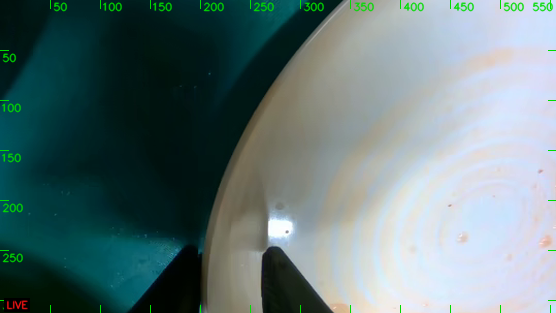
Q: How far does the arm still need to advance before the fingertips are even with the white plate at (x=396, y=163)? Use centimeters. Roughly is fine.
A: 2 centimetres
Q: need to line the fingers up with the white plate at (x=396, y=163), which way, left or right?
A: right
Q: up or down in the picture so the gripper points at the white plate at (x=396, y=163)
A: up
